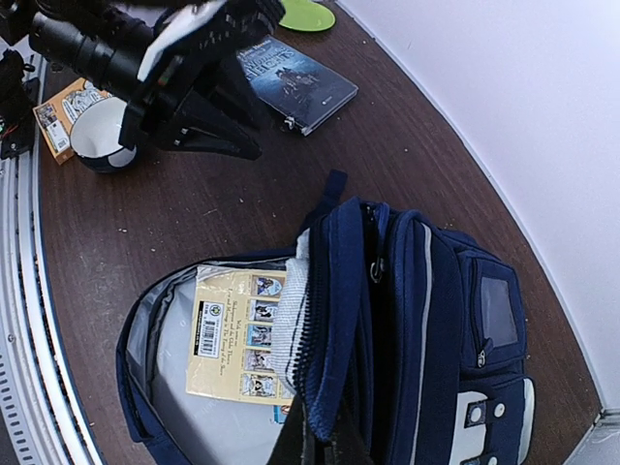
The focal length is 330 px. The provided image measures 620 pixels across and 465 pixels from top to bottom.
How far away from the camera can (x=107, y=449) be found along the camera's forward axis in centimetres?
26.2

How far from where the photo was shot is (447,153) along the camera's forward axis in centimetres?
53.9

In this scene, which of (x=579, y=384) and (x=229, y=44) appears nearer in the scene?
(x=229, y=44)

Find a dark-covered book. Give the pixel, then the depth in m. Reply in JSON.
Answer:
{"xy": [295, 82], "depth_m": 0.508}

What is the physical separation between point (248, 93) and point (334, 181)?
0.827 feet

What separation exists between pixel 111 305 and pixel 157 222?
0.121 metres

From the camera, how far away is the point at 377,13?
643mm

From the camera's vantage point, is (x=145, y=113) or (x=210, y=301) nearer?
(x=145, y=113)

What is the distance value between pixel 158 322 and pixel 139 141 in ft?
0.621

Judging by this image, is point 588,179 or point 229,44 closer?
point 229,44

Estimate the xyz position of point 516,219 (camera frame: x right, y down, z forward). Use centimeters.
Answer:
(36.4, -2.0, 51.7)

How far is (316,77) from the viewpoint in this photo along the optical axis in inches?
20.65

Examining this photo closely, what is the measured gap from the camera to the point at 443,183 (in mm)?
506

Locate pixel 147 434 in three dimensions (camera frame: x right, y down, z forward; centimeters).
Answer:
(-15.7, 19.1, 23.9)

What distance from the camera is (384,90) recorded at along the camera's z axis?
0.576 metres

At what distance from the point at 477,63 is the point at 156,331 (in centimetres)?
63.7

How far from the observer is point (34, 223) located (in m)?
0.348

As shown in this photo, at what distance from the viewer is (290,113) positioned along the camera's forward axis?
47.5 cm
